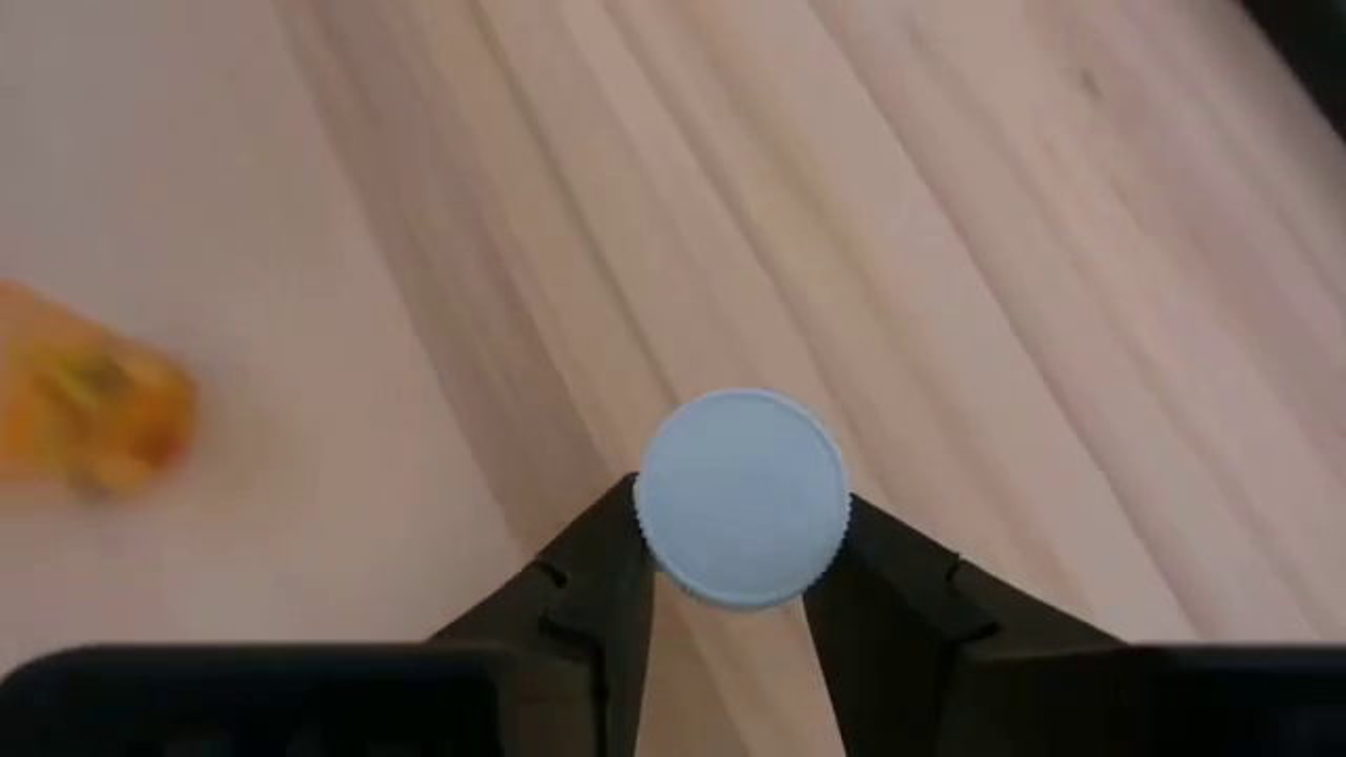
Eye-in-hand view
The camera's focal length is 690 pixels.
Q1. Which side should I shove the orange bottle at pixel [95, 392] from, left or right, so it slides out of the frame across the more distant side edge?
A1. left

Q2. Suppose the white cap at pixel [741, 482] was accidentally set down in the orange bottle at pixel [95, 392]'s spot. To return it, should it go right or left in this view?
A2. right

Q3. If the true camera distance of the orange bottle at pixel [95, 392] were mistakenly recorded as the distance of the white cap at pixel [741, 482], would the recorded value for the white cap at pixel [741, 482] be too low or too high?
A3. too high

